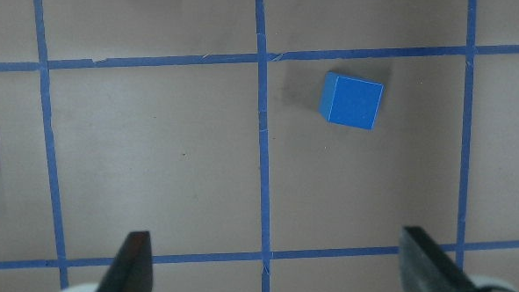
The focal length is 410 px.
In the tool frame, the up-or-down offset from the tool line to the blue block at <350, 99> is 20 millimetres up.
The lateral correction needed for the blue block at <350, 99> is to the right.
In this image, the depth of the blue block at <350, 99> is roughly 418 millimetres.
